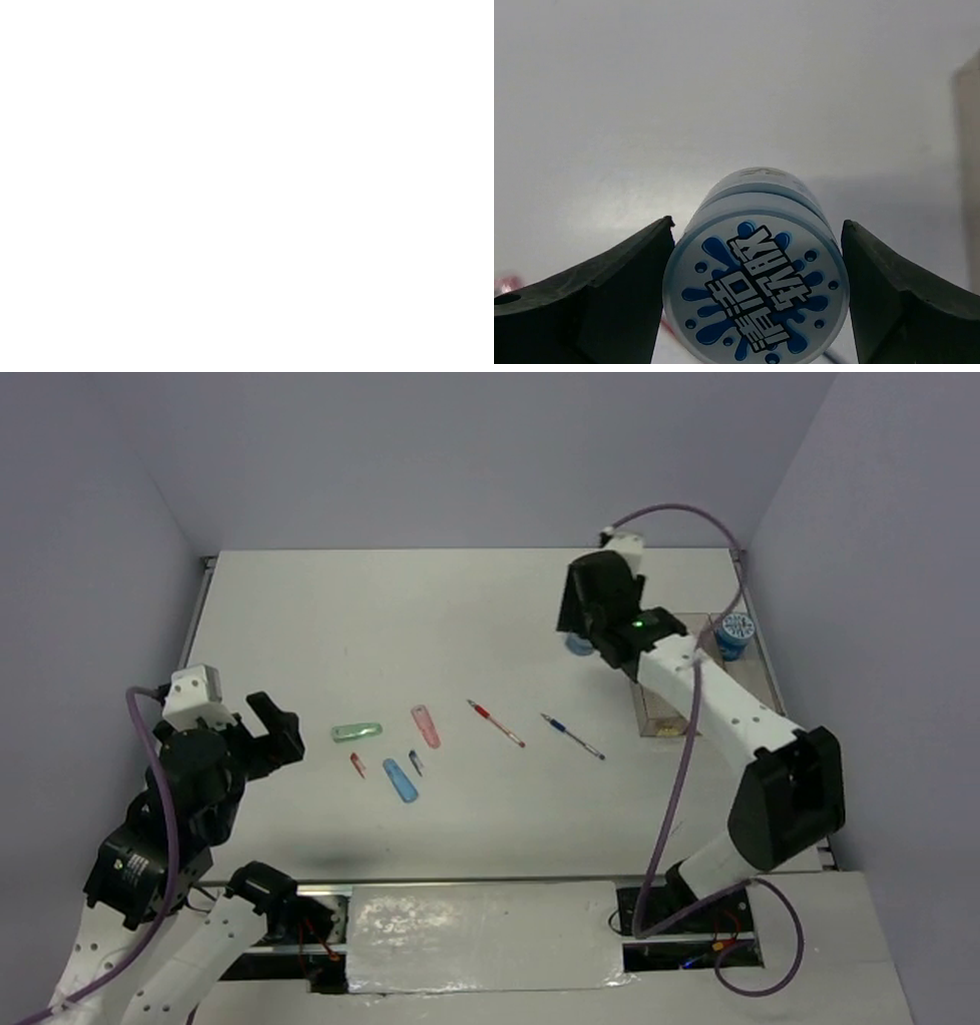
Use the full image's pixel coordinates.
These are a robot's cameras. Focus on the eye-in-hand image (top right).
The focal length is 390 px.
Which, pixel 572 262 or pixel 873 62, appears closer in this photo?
pixel 873 62

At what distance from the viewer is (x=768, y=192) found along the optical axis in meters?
0.14

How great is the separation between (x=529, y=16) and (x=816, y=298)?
374 mm

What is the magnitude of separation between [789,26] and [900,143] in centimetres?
13.6

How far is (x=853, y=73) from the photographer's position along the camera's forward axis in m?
0.32

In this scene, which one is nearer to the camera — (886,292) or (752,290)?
(886,292)

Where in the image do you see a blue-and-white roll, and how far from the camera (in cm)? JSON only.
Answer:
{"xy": [756, 287], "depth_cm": 13.2}

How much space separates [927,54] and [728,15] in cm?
17.1

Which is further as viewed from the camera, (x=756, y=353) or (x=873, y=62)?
(x=873, y=62)

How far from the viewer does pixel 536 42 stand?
36.9 centimetres

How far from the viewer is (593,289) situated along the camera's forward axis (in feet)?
0.28

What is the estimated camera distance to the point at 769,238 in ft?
0.42

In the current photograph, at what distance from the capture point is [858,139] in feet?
1.03

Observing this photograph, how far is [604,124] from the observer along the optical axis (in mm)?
353

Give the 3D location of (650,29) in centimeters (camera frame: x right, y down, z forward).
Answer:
(-7.5, -13.4, 35.1)

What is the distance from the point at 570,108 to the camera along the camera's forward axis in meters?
0.36

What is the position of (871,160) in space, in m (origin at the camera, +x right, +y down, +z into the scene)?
(0.110, -0.018, 0.313)

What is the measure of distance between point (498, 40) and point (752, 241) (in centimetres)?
36.4
